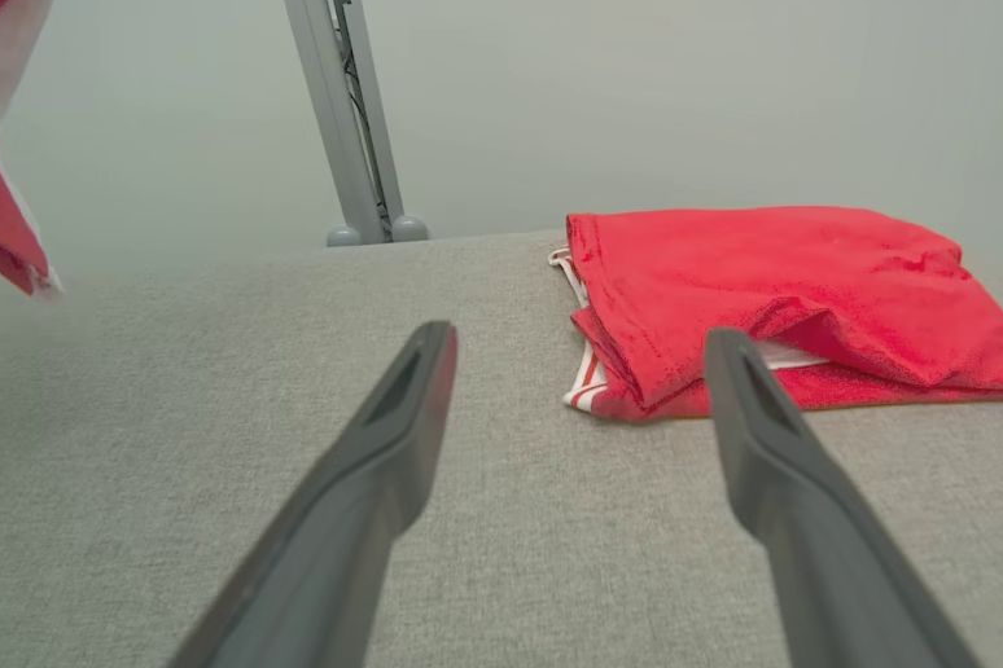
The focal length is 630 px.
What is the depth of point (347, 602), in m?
0.066
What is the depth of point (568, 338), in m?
0.309
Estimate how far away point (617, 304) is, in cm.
28.8
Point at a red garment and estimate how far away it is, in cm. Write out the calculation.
Position in the image: (835, 281)
Endpoints: (573, 319), (991, 297)
Size in the image = sqrt((991 - 573)^2 + (319 - 297)^2) = 419 px
True size ≈ 20.0 cm
Distance = focal length * true size / size in the image = 630 * 20.0 / 419 = 30.1 cm
